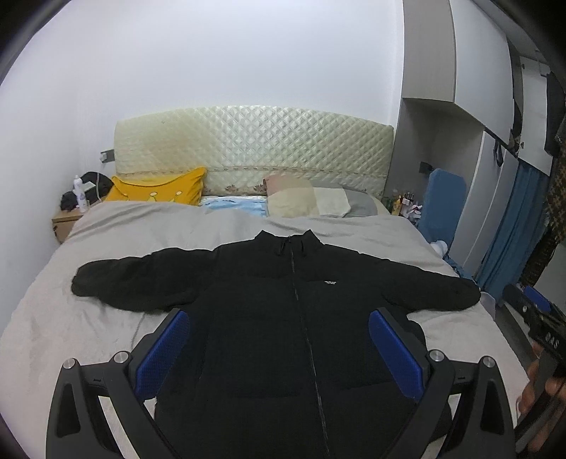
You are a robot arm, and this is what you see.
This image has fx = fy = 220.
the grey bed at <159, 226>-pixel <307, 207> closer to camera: the grey bed at <159, 226>
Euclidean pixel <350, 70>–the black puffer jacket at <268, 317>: 139.9 centimetres
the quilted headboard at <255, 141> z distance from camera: 109.4 centimetres
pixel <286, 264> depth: 64.1 centimetres
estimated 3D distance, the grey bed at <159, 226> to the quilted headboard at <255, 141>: 68.5 centimetres
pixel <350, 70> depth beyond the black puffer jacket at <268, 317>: 48.9 centimetres
